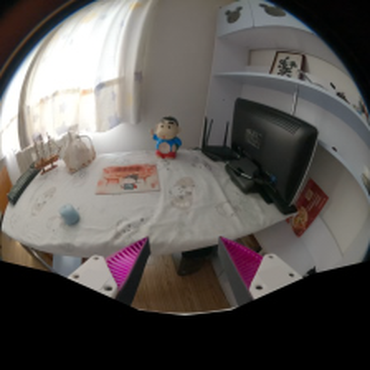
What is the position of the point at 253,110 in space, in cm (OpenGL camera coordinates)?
(30.3, 33.0, -52.6)

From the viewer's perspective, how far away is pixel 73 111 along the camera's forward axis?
66.2 cm

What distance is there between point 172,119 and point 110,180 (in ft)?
1.34

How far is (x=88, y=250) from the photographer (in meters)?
0.31

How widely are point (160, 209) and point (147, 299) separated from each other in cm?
85.6

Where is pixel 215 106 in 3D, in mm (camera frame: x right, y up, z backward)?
(220, 564, -924)

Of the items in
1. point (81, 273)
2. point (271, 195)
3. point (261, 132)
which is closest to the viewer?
point (81, 273)

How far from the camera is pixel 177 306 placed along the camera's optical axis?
770 mm

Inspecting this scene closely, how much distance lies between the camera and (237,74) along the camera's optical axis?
60.0 cm

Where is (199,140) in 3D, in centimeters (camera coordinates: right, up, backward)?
(10.8, 33.7, -109.1)

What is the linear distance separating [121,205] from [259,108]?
2.189 ft

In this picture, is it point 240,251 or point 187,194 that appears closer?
point 240,251

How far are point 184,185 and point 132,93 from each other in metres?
0.63

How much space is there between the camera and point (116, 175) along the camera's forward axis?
0.58 meters

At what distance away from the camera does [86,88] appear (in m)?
0.56

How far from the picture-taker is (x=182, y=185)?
23.13 inches

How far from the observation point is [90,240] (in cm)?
32.3

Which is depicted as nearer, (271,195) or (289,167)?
(289,167)

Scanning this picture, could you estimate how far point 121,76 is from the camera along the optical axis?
646 millimetres

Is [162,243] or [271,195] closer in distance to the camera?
[162,243]

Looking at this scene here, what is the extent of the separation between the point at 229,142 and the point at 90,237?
1055 mm

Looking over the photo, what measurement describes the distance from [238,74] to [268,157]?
511 millimetres

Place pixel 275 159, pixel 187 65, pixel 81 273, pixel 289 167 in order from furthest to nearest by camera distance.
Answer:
pixel 187 65 > pixel 275 159 > pixel 289 167 > pixel 81 273
